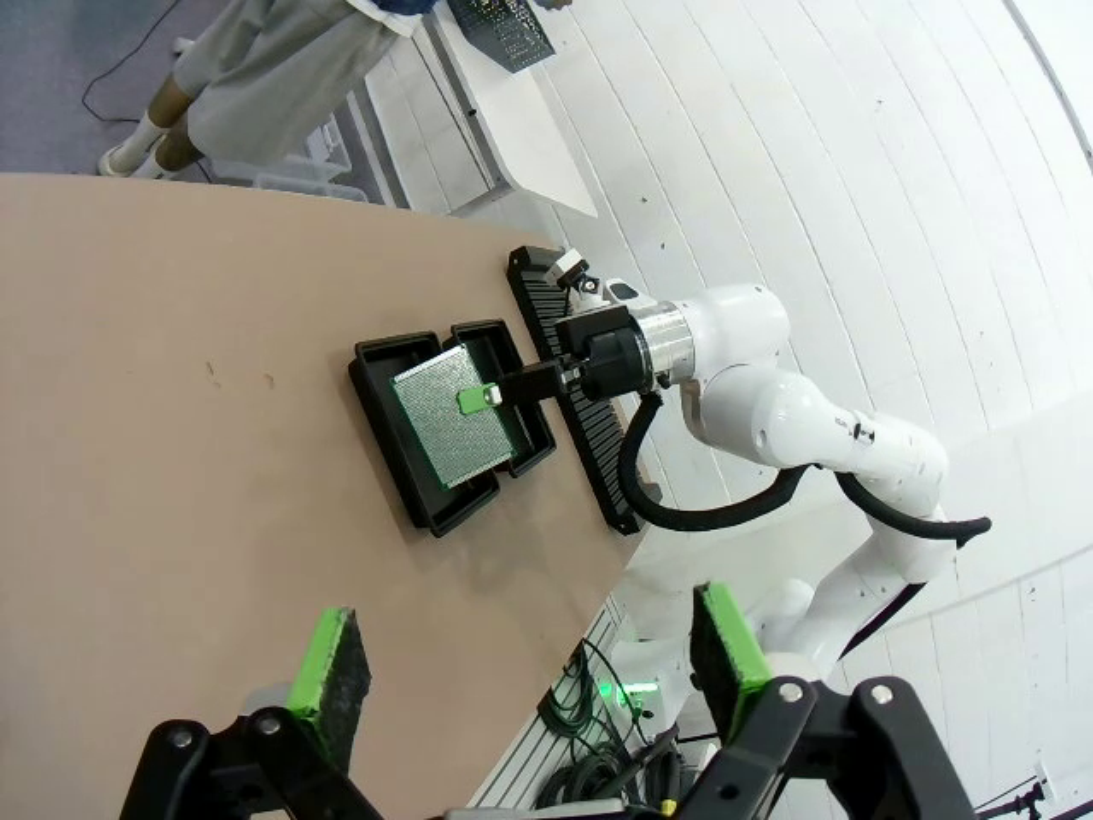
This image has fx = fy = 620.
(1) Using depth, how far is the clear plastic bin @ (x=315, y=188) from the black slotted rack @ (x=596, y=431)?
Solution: 146.9 centimetres
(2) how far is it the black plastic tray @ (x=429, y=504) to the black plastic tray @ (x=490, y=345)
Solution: 27.8 centimetres
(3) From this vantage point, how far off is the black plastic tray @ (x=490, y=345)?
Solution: 79.8 centimetres
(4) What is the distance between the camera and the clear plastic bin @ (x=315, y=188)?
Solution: 188.4 centimetres
